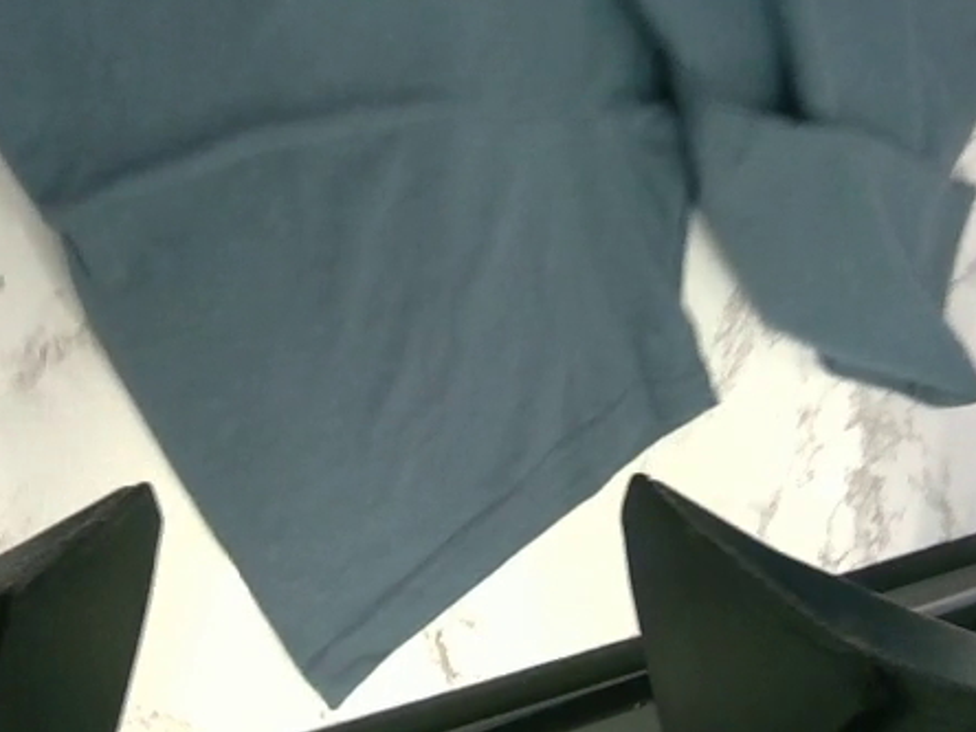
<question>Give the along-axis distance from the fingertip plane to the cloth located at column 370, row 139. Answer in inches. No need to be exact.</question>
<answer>6 inches.</answer>
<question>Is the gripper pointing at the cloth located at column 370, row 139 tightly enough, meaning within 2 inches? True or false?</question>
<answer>True.</answer>
